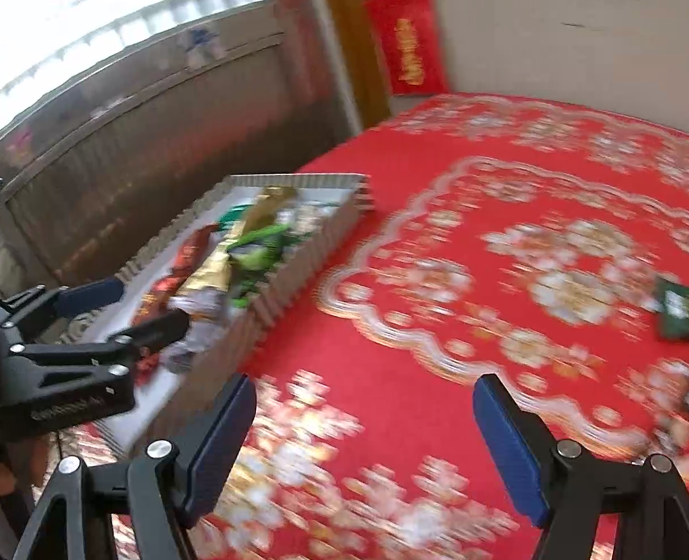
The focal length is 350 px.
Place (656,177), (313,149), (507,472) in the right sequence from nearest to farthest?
(507,472)
(656,177)
(313,149)

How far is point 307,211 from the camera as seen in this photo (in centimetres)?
33.7

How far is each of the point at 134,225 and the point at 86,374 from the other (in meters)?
0.52

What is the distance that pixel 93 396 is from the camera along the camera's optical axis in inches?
4.27

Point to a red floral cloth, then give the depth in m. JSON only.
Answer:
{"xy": [424, 430], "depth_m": 0.176}

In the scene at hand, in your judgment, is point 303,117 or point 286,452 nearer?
point 286,452

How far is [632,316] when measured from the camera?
7.00 inches

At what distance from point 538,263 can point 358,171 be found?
0.27m

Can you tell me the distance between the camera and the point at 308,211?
1.107ft

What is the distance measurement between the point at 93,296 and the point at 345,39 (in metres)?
0.73

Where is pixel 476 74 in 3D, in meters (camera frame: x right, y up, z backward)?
(0.261, 0.418, -0.584)

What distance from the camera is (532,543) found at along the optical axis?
0.11 metres

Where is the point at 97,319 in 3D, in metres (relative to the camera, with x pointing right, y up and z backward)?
(-0.286, -0.044, -0.328)

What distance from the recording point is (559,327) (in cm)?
19.4

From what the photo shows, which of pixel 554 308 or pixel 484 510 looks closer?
pixel 484 510

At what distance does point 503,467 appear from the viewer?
0.08m

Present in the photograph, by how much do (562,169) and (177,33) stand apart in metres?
0.63

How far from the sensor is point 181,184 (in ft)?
1.89
